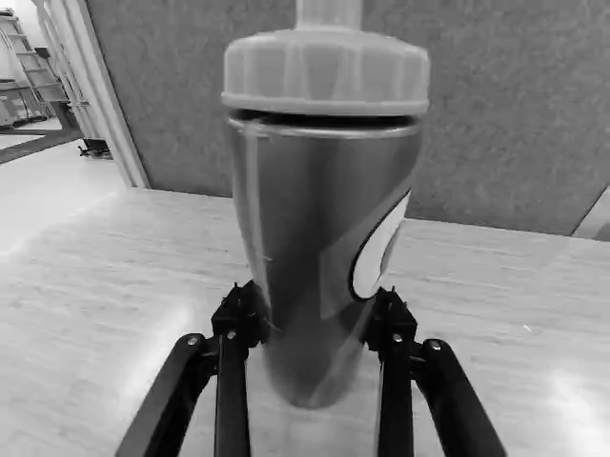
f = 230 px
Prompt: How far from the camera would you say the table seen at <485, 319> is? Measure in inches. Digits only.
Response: 9.3

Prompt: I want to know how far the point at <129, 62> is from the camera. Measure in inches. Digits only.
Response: 13.8

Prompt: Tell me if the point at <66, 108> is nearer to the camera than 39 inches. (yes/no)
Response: No.

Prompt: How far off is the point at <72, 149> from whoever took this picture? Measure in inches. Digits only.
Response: 112.2

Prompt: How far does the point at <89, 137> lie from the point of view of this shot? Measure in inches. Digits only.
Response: 90.5

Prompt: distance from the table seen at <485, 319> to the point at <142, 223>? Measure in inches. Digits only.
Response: 19.0

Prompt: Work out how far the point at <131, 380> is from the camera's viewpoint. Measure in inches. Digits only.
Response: 7.1

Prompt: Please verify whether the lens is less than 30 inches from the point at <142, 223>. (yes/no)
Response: Yes.

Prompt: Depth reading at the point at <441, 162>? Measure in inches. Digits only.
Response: 14.2

